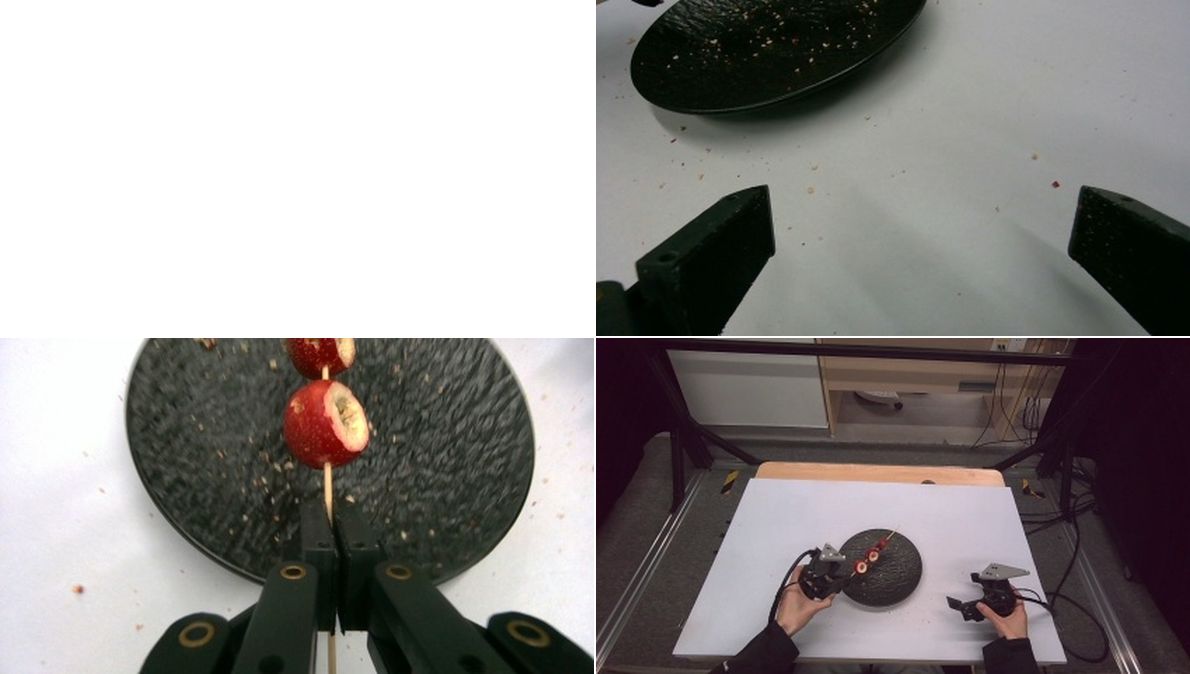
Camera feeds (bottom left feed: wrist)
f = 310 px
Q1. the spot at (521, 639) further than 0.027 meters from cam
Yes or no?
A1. yes

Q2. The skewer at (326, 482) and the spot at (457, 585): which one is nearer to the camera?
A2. the skewer at (326, 482)

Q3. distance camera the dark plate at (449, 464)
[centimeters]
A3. about 15.9 centimeters

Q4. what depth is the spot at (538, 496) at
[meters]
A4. about 0.172 meters

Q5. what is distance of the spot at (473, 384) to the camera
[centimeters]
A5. about 17.6 centimeters

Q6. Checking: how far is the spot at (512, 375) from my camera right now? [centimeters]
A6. about 17.3 centimeters

